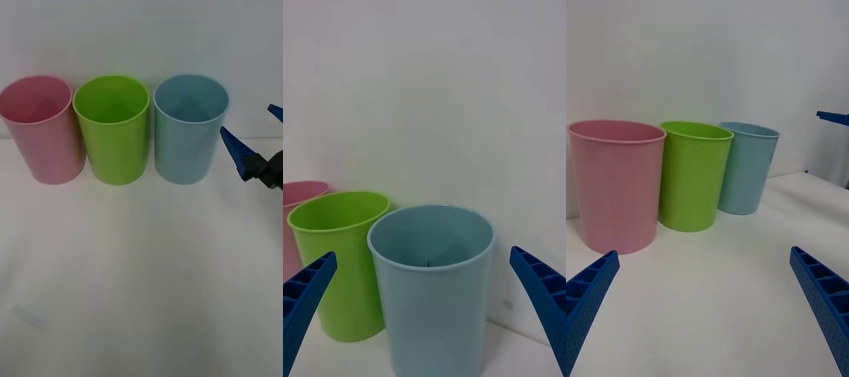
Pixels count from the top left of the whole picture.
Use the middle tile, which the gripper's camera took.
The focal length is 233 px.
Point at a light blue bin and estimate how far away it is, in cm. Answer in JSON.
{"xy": [436, 295], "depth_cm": 24.5}
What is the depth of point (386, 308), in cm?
29.1
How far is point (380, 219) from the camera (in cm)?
33.8
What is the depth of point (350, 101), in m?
0.44
